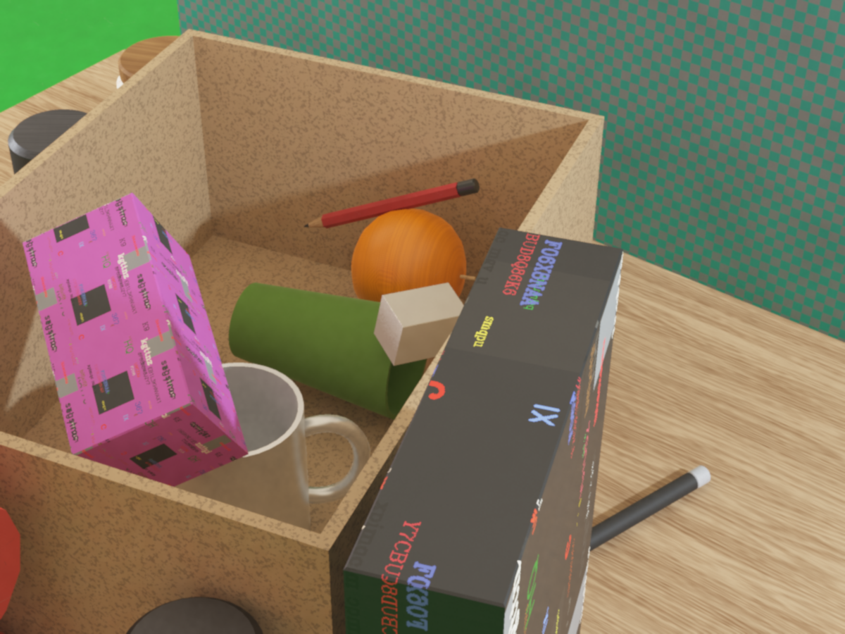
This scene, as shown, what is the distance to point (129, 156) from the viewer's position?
956 millimetres

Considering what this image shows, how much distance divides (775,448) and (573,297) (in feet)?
1.334

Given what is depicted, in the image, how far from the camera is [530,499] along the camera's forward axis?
474mm

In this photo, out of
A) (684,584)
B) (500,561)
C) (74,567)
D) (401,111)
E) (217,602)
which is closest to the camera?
(500,561)

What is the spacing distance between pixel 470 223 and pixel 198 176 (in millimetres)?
208

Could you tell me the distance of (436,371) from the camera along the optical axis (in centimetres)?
52.5

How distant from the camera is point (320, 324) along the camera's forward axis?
0.895 m

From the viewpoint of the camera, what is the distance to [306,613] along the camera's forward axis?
65.3 cm

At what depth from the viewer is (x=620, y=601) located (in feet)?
2.691

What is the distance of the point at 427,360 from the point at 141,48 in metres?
0.362

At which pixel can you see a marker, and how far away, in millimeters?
[648, 506], 865 millimeters

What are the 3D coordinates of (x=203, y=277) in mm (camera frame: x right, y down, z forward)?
(-160, -29, 1055)

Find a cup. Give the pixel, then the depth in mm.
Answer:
[322,345], 891 mm

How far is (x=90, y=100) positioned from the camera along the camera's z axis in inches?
49.72

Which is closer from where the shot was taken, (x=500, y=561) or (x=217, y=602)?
(x=500, y=561)

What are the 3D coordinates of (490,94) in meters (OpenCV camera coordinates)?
(0.044, -0.144, 0.933)

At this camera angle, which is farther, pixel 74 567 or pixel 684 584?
pixel 684 584

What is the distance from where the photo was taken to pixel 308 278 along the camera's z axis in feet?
3.460

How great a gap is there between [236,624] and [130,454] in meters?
0.116
